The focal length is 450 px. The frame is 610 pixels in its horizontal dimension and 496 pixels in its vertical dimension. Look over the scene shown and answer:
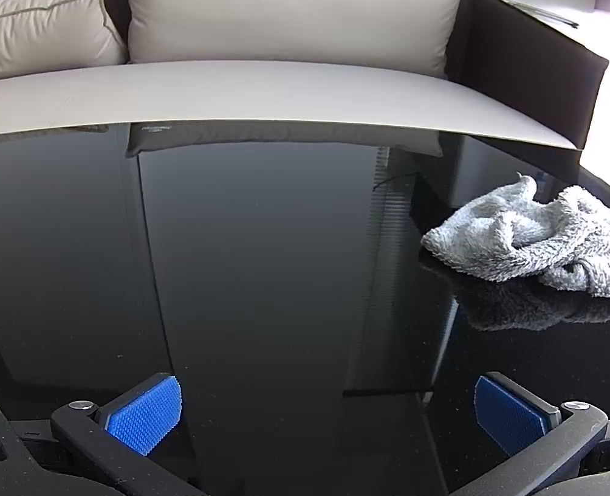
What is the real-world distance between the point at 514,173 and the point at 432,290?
0.263m

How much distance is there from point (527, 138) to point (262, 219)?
2.077ft

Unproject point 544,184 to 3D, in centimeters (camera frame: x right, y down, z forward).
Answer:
(25.8, -7.2, 43.8)

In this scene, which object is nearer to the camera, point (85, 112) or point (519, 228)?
point (519, 228)

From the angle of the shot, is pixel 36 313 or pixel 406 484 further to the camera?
pixel 36 313

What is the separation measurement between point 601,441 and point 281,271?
22.2 centimetres

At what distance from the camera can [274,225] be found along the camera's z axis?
1.080 ft

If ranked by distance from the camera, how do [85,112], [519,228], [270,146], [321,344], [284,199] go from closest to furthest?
[321,344] < [519,228] < [284,199] < [270,146] < [85,112]

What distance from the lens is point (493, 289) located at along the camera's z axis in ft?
0.893

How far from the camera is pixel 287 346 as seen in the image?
227 mm

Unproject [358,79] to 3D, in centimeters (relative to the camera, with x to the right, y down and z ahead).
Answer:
(12.0, -39.3, 99.2)

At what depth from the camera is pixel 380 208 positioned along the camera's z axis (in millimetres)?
359

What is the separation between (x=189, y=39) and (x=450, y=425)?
1.209 meters

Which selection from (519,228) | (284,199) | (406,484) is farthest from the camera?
(284,199)

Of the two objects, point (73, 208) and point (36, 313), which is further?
point (73, 208)

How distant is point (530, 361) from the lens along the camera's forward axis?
0.218m

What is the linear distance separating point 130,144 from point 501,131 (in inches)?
24.60

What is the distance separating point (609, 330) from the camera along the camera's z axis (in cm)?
23.8

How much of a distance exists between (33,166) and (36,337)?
11.29 inches

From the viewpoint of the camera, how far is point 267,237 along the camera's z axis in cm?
31.5

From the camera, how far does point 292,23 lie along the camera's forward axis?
3.642 feet

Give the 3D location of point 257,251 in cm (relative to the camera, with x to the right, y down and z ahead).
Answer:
(-3.2, 0.2, 30.1)

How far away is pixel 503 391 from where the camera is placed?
0.365 feet
